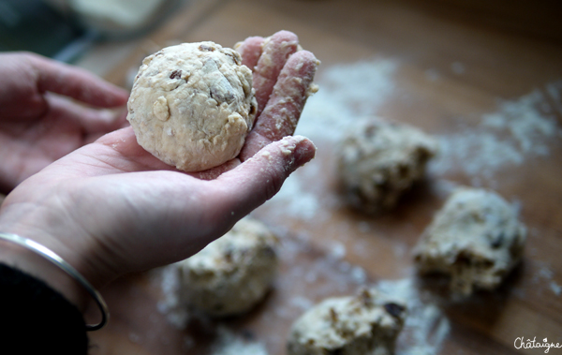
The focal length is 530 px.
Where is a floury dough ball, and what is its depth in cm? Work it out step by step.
Pixel: (193, 105)
Endpoints: (165, 162), (221, 47)
Size in the image = √((221 − 165)² + (162 − 47)²) = 128 px
Actual size ≈ 6.2 cm
Depth = focal length × actual size / size in the image = 530 × 6.2 / 128 = 25.7 cm
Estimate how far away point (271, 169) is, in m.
0.24
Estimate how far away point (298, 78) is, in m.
0.27
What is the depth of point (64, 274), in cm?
22.2
